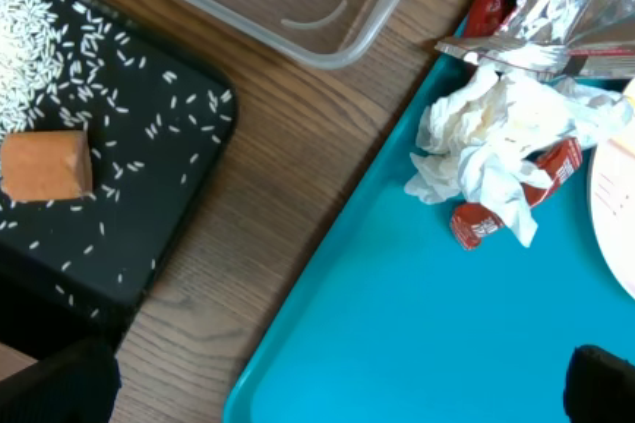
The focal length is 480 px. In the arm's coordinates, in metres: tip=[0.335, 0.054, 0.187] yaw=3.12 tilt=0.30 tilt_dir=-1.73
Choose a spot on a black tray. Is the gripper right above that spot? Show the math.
Black tray: pixel (82, 297)
Going straight down, the gripper lands at: (327, 199)
Offset right in the picture: about -0.151 m
Offset up in the picture: about -0.062 m
Picture right, in the arm's axes = (cos(yaw), sin(yaw)) = (cos(3.12), sin(3.12)) = (-1.000, 0.022)
Picture up, in the arm's axes = (-sin(yaw), cos(yaw)) = (-0.022, -1.000)
Move = offset right * picture right + offset up * picture up = -0.151 * (-1.000, 0.022) + (-0.062) * (-0.022, -1.000) = (0.152, 0.059) m
Goal = tip + move = (0.335, 0.054) + (0.152, 0.059) = (0.487, 0.113) m
Distance to move = sqrt(0.152^2 + 0.059^2) = 0.163 m
Lined up (within 0.02 m)? 0.163 >= 0.02, so no
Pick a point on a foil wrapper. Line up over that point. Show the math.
Foil wrapper: pixel (596, 25)
Going straight down, the gripper lands at: (327, 199)
Offset right in the picture: about 0.132 m
Offset up in the picture: about 0.095 m
Picture right, in the arm's axes = (cos(yaw), sin(yaw)) = (cos(3.12), sin(3.12)) = (-1.000, 0.022)
Picture up, in the arm's axes = (-sin(yaw), cos(yaw)) = (-0.022, -1.000)
Move = offset right * picture right + offset up * picture up = 0.132 * (-1.000, 0.022) + 0.095 * (-0.022, -1.000) = (-0.134, -0.092) m
Goal = tip + move = (0.335, 0.054) + (-0.134, -0.092) = (0.201, -0.038) m
Distance to move = sqrt((-0.134)^2 + (-0.092)^2) = 0.163 m
Lined up to begin with (within 0.02 m)? 0.163 >= 0.02, so no
